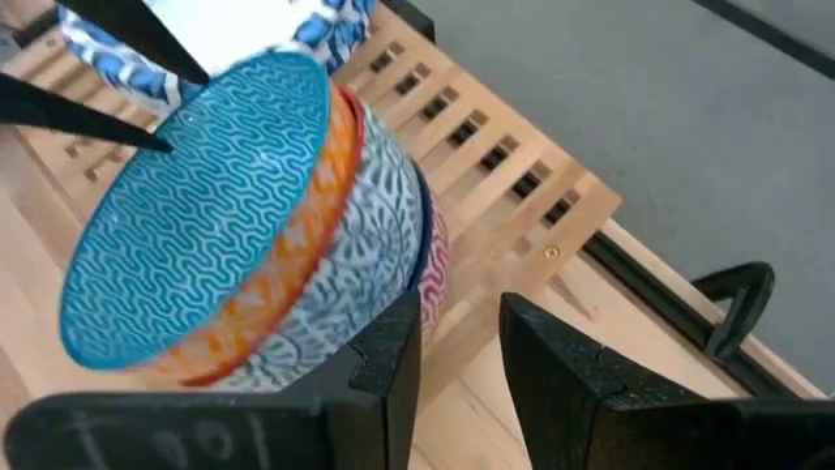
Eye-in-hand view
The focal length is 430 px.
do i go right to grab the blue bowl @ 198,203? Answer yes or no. no
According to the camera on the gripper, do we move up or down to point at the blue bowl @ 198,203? Up, in its own frame.
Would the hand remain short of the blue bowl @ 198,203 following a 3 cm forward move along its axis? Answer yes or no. yes
